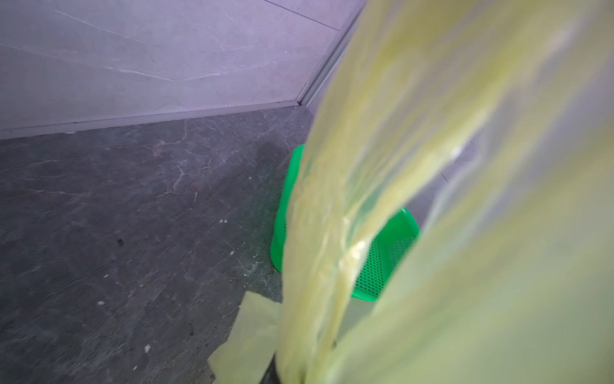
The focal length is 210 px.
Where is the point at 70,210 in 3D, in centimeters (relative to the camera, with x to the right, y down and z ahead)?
(-28.4, 3.0, 25.8)

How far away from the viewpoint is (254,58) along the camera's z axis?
1.530 ft

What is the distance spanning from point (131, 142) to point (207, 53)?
0.191m

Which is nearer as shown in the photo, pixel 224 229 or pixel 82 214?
pixel 82 214

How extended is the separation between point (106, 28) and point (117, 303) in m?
0.309

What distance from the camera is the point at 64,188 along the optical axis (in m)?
0.266

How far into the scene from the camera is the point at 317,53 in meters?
0.613

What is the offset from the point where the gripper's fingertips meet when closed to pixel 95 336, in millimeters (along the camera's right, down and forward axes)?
(-216, 96, 125)

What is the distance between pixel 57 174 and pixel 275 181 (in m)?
0.320

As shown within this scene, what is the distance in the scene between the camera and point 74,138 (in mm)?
299

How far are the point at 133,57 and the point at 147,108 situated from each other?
91 millimetres

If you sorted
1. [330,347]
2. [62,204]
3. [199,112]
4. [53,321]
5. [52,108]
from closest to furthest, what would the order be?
[330,347] < [53,321] < [62,204] < [52,108] < [199,112]

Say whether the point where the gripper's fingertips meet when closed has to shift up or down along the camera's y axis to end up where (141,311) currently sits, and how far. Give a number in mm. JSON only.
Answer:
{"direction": "down", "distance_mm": 88}

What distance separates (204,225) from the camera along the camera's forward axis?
33.8 cm

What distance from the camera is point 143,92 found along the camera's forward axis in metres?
0.355

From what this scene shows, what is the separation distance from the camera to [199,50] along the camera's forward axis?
36.6 centimetres

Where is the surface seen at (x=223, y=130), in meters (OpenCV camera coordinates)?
(-0.179, -0.109, 0.465)

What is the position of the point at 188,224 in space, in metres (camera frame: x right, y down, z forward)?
(-0.178, 0.058, 0.326)

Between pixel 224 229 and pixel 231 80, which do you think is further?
pixel 231 80

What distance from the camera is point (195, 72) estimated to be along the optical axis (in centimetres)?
39.3

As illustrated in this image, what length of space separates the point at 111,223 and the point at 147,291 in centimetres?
9.5

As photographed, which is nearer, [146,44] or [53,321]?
[53,321]

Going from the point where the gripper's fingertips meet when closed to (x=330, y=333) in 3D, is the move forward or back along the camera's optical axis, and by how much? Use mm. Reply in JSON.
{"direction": "forward", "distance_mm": 130}

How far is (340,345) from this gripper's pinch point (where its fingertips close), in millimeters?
186

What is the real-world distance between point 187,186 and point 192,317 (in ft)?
0.600

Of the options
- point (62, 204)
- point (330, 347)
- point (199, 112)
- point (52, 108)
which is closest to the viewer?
point (330, 347)

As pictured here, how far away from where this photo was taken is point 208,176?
0.387 metres
